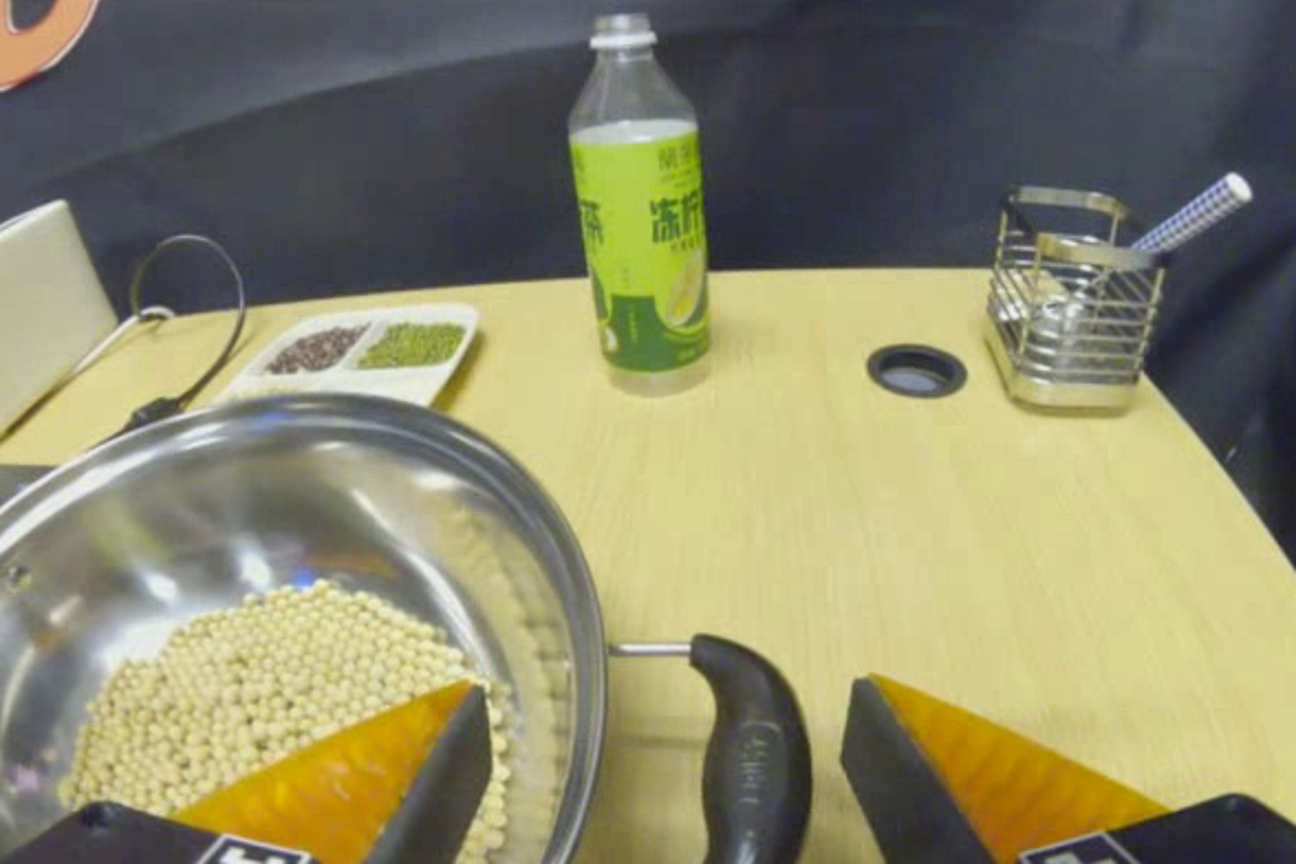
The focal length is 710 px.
### Do you know how wide the green bottle is? Use millimeters.
58

### how far away is the green bottle from the camera in this shot
Use millimeters.
299

